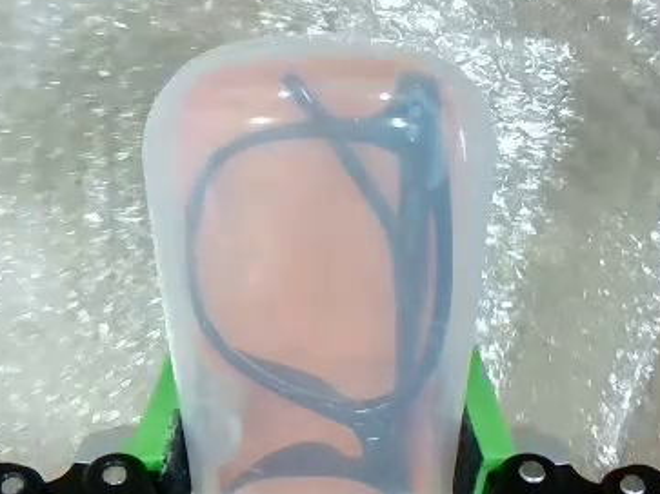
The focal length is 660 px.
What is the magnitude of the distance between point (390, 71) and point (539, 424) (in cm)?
13.5

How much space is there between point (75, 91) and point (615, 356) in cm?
17.2

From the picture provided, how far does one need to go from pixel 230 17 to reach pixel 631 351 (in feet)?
0.50

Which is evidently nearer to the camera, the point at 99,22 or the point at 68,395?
the point at 99,22

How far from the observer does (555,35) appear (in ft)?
0.50

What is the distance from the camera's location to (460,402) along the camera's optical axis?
0.411ft

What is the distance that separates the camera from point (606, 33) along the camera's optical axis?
0.504ft

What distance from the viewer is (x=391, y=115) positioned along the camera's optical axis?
0.368ft

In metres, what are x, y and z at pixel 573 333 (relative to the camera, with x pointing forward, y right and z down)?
(0.186, 0.072, 0.026)

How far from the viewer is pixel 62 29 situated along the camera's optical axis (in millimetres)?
145

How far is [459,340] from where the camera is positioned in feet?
0.40

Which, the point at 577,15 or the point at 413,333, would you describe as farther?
the point at 577,15

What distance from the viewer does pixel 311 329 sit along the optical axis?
0.12 m

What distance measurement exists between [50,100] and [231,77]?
2.62 inches

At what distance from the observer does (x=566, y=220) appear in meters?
0.17

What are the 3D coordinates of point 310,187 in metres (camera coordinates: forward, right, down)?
(0.115, -0.004, -0.010)

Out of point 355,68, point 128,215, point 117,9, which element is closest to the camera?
point 355,68

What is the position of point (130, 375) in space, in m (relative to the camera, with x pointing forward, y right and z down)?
(0.183, -0.058, 0.038)

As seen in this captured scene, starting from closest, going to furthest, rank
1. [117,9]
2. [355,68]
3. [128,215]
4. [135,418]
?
[355,68] < [117,9] < [128,215] < [135,418]

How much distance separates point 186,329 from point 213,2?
77 millimetres

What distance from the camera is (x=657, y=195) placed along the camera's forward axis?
0.17 metres

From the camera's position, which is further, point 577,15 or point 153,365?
point 153,365

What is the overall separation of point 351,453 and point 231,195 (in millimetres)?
56
